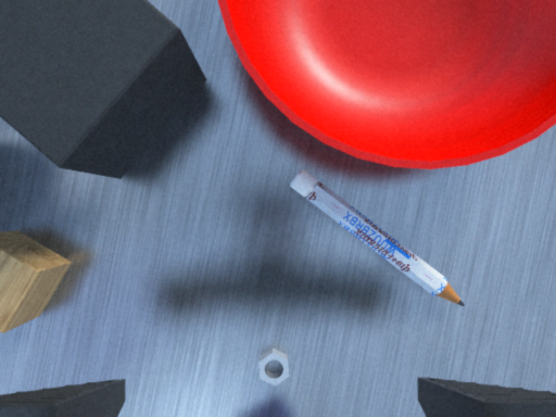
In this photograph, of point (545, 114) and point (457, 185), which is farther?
point (457, 185)

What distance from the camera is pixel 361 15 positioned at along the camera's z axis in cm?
19.7

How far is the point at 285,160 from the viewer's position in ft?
0.661

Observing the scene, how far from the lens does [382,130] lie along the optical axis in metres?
0.186

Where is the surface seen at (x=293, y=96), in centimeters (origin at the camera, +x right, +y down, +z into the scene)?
(0.6, -4.5, 17.9)

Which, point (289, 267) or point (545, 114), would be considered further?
point (289, 267)

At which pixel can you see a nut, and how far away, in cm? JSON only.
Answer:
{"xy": [274, 376], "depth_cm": 19.8}

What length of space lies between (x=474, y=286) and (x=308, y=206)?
0.084 metres

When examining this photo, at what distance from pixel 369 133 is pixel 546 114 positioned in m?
0.065

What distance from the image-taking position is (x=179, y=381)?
0.201 meters

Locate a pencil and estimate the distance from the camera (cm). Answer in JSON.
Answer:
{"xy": [374, 236], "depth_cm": 19.3}

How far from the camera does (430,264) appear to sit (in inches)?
7.96

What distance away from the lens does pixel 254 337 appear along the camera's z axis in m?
0.202

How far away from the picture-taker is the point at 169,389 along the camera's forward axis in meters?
0.201

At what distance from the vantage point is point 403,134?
18.6 centimetres

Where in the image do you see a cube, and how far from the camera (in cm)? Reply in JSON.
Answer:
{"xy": [26, 278], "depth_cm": 17.2}

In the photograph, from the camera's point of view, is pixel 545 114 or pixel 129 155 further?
pixel 129 155

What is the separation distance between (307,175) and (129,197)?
8.1 centimetres

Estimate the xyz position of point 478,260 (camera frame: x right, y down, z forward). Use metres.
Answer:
(0.092, 0.024, 0.203)

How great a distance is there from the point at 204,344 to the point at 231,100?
11.2 cm
